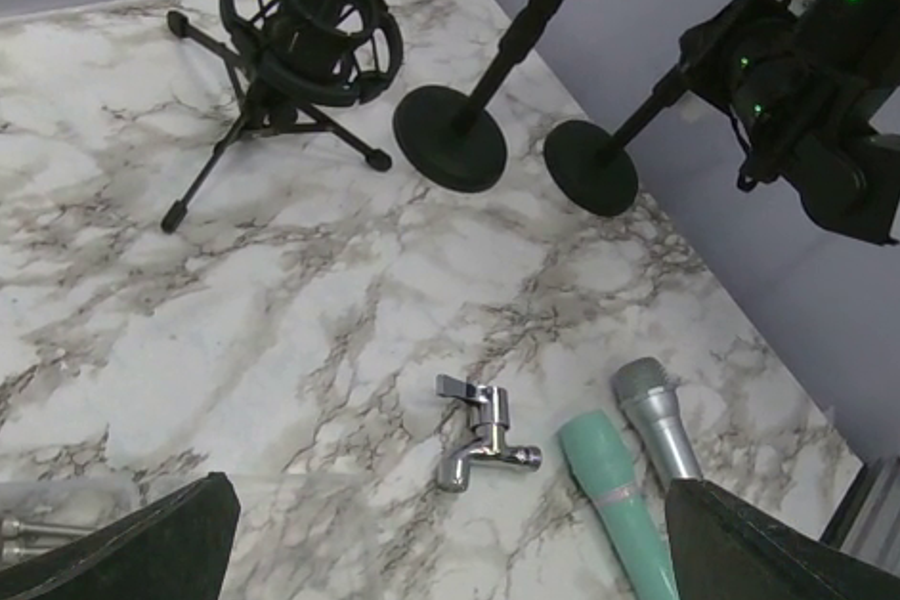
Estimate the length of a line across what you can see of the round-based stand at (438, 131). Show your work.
Real size ≈ 10.6 cm
Endpoints: (402, 103), (499, 177)
Size in pixels = sqrt((499 - 402)^2 + (177 - 103)^2) = 122 px
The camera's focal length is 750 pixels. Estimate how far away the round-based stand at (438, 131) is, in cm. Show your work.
Depth = focal length * real size / size in pixels = 750 * 10.6 / 122 = 65.2 cm
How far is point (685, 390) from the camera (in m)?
0.703
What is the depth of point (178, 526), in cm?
12.4
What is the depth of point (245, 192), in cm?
54.9
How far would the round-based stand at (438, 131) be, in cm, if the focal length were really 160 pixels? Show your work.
Depth = focal length * real size / size in pixels = 160 * 10.6 / 122 = 13.9 cm
